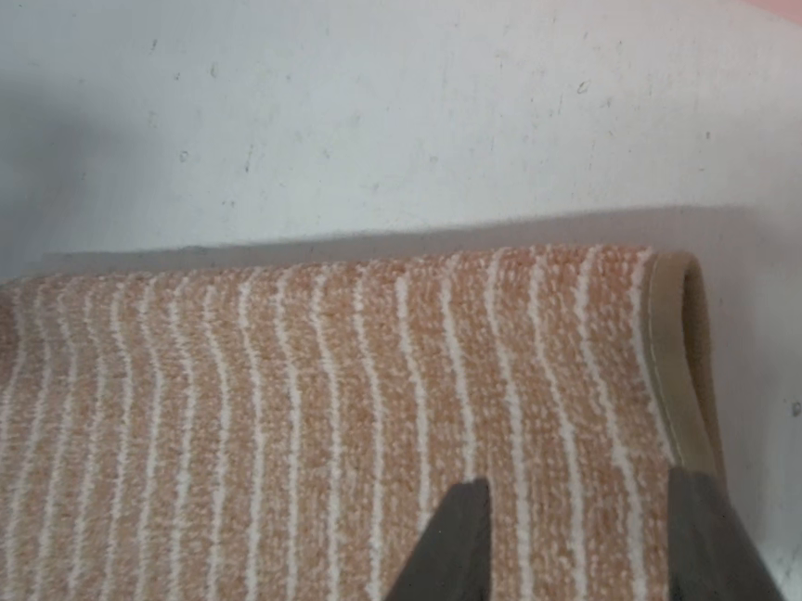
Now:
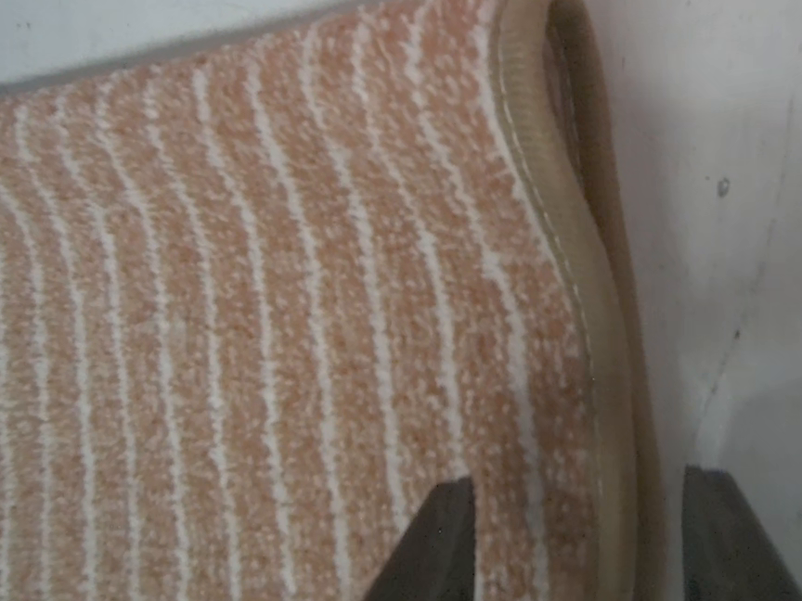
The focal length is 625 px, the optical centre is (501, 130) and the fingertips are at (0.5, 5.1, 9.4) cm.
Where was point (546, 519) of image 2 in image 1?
out of view
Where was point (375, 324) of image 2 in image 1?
[518, 491]
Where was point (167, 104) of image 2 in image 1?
[373, 300]
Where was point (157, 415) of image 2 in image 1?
[321, 549]
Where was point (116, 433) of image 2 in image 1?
[280, 560]
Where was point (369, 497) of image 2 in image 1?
out of view
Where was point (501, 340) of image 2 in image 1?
[622, 516]
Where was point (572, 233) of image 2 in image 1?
[691, 443]
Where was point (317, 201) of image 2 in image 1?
[480, 387]
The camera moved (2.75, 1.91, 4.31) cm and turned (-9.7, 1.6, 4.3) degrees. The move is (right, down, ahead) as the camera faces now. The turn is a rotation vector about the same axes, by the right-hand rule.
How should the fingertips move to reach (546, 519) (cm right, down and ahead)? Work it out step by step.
Same point in image 1: out of view, so can't triangulate
Depth by eye: about 10.0 cm
Right of the camera: about 0.7 cm
Down from the camera: about 5.8 cm
Offset = (right, down, depth) - fingertips = (0.7, 5.8, 10.0) - (0.5, 5.1, 9.4) = (0.2, 0.7, 0.6) cm
Is that point where the fingertips would close? yes
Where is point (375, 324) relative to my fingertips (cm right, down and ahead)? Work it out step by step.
Same point in image 1: (518, 491)
Lens distortion: small
With the camera's turn undone = (518, 491) rotated by (9.7, -1.6, -4.3) degrees = (521, 360)
Disparity in x = 521 - 375 = 146 px
Pixels from centre = 521 - 501 = 20 px
Depth = (focal length * move right - pixels from centre * move ahead) / disparity = (625 * 2.75 - 20 * 4.31) / 146 = (1718.75 - 86.2) / 146 = 1632.55 / 146 = 11.2 cm
Right of the camera: about -2.3 cm
Down from the camera: about 3.2 cm
Offset = (right, down, depth) - fingertips = (-2.3, 3.2, 11.2) - (0.5, 5.1, 9.4) = (-2.8, -1.9, 1.8) cm
Is that point where the fingertips would close? no
